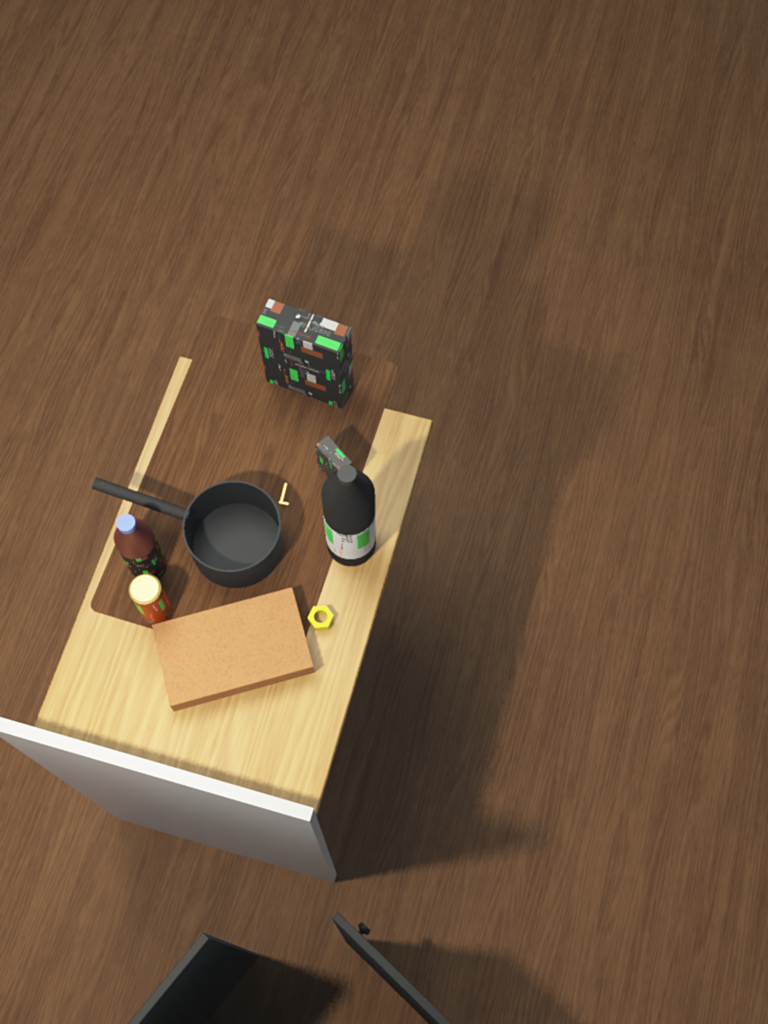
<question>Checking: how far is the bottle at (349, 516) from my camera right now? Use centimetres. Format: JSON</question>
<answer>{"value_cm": 193}</answer>
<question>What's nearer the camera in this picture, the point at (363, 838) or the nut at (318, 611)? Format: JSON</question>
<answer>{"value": "nut at (318, 611)"}</answer>
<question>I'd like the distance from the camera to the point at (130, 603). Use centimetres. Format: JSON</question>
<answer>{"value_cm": 212}</answer>
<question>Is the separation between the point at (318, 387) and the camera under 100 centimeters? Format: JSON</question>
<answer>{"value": false}</answer>
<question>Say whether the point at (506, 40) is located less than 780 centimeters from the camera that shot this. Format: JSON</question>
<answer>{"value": true}</answer>
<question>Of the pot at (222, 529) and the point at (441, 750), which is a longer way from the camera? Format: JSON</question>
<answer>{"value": "point at (441, 750)"}</answer>
